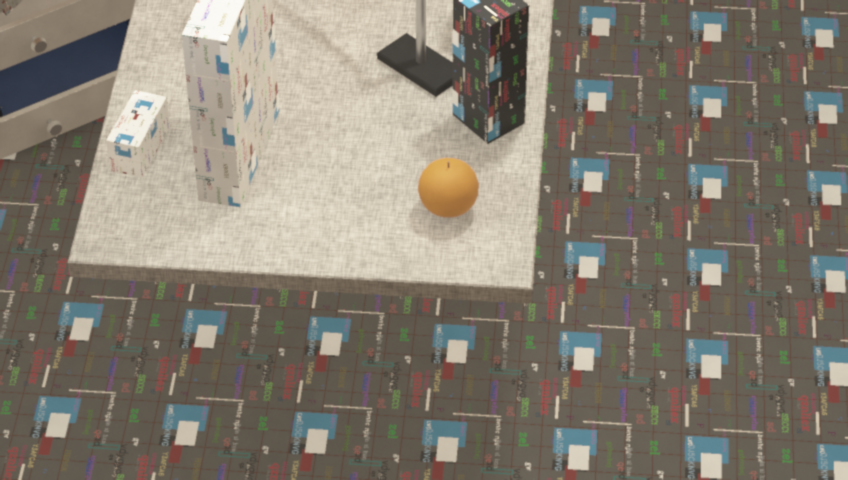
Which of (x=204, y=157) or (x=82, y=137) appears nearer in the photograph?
(x=204, y=157)

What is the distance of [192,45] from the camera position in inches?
117.42

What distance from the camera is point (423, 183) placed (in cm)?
312.0

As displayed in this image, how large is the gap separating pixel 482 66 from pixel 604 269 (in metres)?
1.057

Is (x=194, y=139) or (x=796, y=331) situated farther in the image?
(x=796, y=331)

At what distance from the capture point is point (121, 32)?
4.580m

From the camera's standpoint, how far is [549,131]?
439.8cm

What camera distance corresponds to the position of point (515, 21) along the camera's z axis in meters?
3.130

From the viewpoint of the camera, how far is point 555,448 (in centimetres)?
388.5

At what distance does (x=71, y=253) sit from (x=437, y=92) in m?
0.551

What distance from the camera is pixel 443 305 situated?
4.102 m

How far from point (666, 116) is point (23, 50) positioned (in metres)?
1.153

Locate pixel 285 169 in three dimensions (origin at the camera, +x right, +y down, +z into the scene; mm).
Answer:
(-182, -93, 3218)

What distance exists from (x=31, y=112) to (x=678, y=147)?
45.28 inches

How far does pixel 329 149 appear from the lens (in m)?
3.245

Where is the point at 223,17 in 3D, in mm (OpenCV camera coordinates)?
(-246, -273, 2995)

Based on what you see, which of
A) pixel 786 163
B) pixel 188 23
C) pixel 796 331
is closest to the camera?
pixel 188 23
